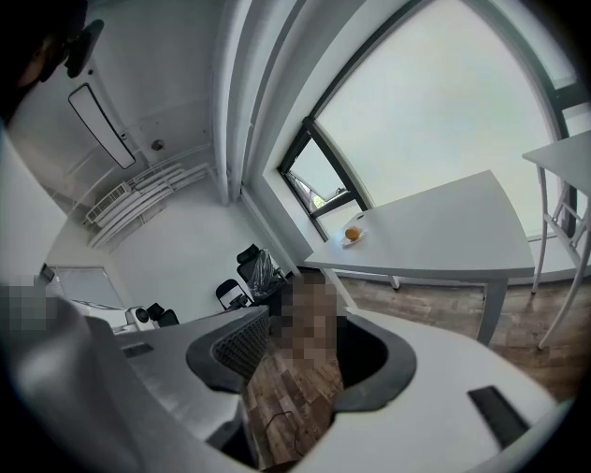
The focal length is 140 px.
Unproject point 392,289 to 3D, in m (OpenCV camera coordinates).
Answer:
(0.888, 0.490, 1.108)

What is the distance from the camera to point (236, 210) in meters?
2.706

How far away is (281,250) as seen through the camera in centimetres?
254.3

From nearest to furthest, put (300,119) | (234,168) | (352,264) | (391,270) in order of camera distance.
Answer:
(391,270) < (352,264) < (300,119) < (234,168)

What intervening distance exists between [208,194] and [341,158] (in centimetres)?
255.9

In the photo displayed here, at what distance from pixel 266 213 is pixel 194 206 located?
145.2 centimetres

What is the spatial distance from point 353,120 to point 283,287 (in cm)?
183.5

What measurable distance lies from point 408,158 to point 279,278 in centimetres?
177.5

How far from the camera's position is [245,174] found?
2.094 m

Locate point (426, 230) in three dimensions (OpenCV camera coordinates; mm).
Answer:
(419, -19, 354)

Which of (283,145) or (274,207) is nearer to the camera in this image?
(283,145)

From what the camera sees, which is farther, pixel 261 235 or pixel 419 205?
pixel 261 235

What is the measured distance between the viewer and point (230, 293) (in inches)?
93.67

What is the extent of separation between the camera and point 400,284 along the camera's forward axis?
3.552 feet

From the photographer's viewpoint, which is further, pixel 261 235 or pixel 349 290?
pixel 261 235

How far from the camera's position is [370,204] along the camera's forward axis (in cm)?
128.4

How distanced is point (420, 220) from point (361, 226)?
359mm

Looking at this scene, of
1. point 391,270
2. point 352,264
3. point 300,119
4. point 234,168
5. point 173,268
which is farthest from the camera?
point 173,268

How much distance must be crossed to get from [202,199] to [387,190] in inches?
119.11

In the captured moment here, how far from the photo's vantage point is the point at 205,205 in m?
2.495

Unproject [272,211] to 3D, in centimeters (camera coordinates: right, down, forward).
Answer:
(-40.1, -43.3, 243.2)

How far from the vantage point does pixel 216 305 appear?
231.9 cm

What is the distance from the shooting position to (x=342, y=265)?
54.6 cm
